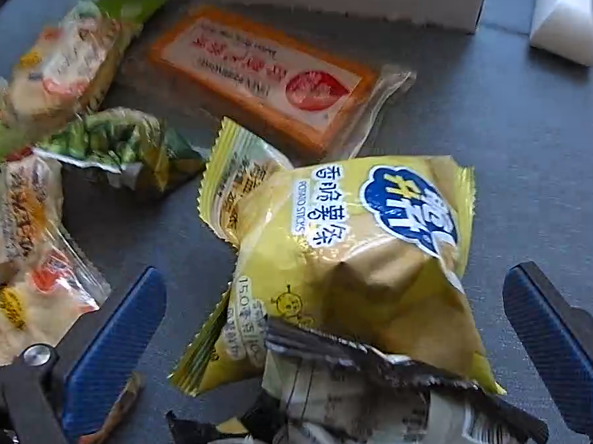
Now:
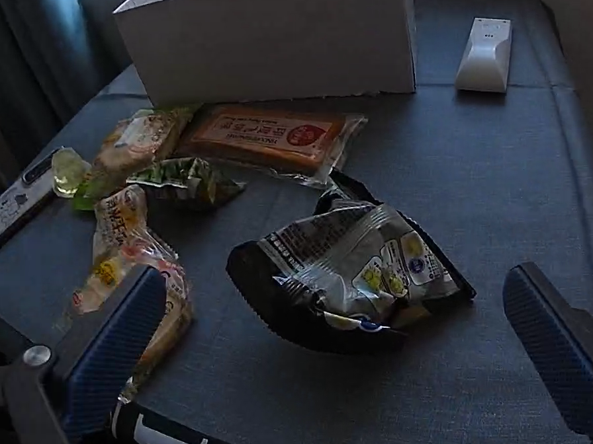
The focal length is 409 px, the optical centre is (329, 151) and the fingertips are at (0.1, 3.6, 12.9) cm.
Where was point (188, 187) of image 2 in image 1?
[124, 174]
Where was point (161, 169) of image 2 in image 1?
[84, 134]
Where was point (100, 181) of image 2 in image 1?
[9, 130]
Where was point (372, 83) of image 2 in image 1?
[422, 12]
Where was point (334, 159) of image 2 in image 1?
[357, 140]
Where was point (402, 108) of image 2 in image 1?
[457, 58]
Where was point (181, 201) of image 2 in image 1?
[114, 188]
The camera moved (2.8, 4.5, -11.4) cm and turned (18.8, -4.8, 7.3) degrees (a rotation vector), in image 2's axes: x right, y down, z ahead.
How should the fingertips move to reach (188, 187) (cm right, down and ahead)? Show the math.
Match in image 1: (124, 174)
Lens distortion: noticeable, but triangulation still works here
Without the rotation = (124, 174) rotated by (-18.8, 4.8, -7.3) degrees = (164, 338)
Disparity in y = 338 - 187 = 151 px
Pixels from centre = 338 - 151 = 187 px
Depth = (focal length * move down - pixels from centre * move ahead) / disparity = (409 * 4.5 - 187 * (-11.4)) / 151 = (1840.5 - (-2131.8)) / 151 = 3972.3 / 151 = 26.3 cm
Right of the camera ≈ -9.5 cm
Down from the camera ≈ 2.4 cm
Offset = (right, down, depth) - fingertips = (-9.5, 2.4, 26.3) - (0.1, 3.6, 12.9) = (-9.6, -1.2, 13.4) cm
If I closed now, would that point be between the fingertips? no
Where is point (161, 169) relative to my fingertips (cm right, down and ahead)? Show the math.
Match in image 1: (84, 134)
Lens distortion: noticeable, but triangulation still works here
Without the rotation = (84, 134) rotated by (-18.8, 4.8, -7.3) degrees = (126, 299)
Disparity in y = 299 - 169 = 130 px
Pixels from centre = 299 - 151 = 148 px
Depth = (focal length * move down - pixels from centre * move ahead) / disparity = (409 * 4.5 - 148 * (-11.4)) / 130 = (1840.5 - (-1687.2)) / 130 = 3527.7 / 130 = 27.1 cm
Right of the camera ≈ -12.0 cm
Down from the camera ≈ 1.3 cm
Offset = (right, down, depth) - fingertips = (-12.0, 1.3, 27.1) - (0.1, 3.6, 12.9) = (-12.1, -2.3, 14.2) cm
If I closed now, would that point be between the fingertips? no
